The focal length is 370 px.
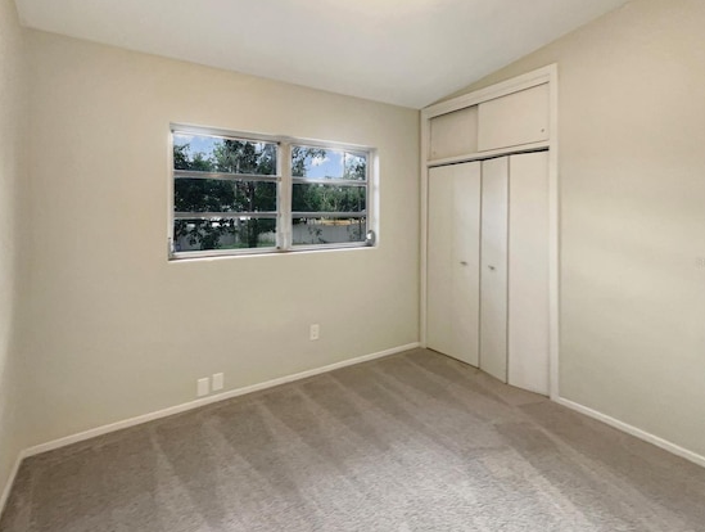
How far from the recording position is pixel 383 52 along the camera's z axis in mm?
2696

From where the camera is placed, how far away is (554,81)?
276 centimetres

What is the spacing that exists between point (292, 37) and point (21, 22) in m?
1.48

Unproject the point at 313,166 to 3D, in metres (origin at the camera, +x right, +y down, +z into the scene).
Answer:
(-0.35, -0.87, 3.26)

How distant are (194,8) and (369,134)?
1.77 metres

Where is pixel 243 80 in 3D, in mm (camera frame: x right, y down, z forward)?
(-809, -1369, 2706)

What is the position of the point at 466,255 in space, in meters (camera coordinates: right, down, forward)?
(1.03, -0.10, 3.48)

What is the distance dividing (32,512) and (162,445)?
63cm

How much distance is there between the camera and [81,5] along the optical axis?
188 centimetres

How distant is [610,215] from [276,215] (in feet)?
7.79

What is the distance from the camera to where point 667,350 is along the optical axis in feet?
7.70

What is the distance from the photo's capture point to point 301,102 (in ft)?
9.86

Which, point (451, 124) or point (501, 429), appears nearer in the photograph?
point (501, 429)

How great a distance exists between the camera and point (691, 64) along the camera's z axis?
2172mm

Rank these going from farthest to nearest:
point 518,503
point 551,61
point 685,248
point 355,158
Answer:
point 355,158, point 551,61, point 685,248, point 518,503

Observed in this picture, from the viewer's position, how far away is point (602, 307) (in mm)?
2620

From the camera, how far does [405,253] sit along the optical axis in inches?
150

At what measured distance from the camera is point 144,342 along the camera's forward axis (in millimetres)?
2417

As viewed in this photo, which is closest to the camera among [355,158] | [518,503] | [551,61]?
[518,503]

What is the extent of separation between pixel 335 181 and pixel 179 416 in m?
2.24

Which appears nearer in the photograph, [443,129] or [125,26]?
[125,26]

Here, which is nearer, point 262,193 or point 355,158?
point 262,193

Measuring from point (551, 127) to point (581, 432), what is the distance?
208cm
